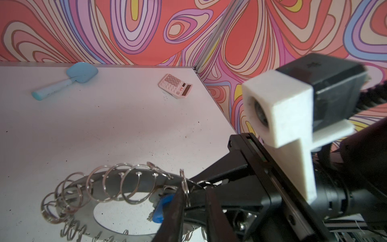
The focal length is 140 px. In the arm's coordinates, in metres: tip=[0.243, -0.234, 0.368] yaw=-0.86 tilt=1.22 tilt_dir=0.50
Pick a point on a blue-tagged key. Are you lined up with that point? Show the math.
Blue-tagged key: at (161, 207)
Where the gripper would land, going straight down: (120, 229)
Error right in the picture ≈ -0.012 m (as if seen from straight overhead; perspective puts the point's pixel right of the landing spot)
Error up in the picture ≈ -0.002 m
Picture right, in the arm's axes = (cos(yaw), sin(yaw)) = (cos(-0.86), sin(-0.86)) = (0.652, -0.758)
Picture up, in the arm's axes = (-sin(yaw), cos(yaw)) = (0.758, 0.652)
Move = error right × picture right + error up × picture up = -0.012 × (0.652, -0.758) + (-0.002) × (0.758, 0.652) = (-0.009, 0.008) m
New position = tip + move = (0.243, -0.234) + (-0.009, 0.008) = (0.234, -0.226) m
Distance to move = √((-0.009)² + 0.008²) = 0.012 m
Lined up (within 0.02 m)? 0.012 < 0.02, so yes
